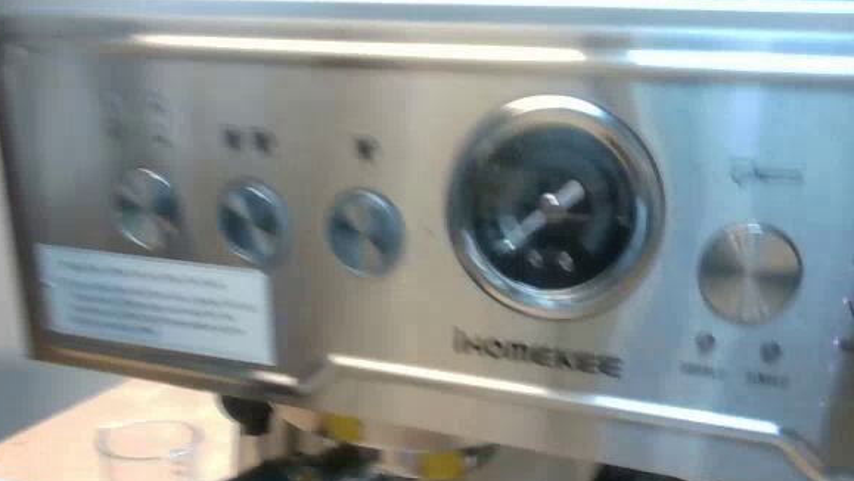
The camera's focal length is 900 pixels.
Range to the white label seen at 154,301? Tell me briefly.

Approximately 9.6 in.

Give me the direct distance from the metal holder seen at 353,469 to the espresso machine seen at 397,216. Tell me briefly.

Close to 4.2 in.

closest to cam between the metal holder seen at 353,469 and the round pressure gauge seen at 555,205? Answer in a sentence.

I'd say the round pressure gauge.

Which has the larger distance to the camera, the steel knob seen at 748,272 or the espresso machine seen at 397,216? Tell me briefly.

The espresso machine.

Not the length, the width: how wide is the steel knob seen at 748,272? Tell me briefly.

Around 0.8 in across.

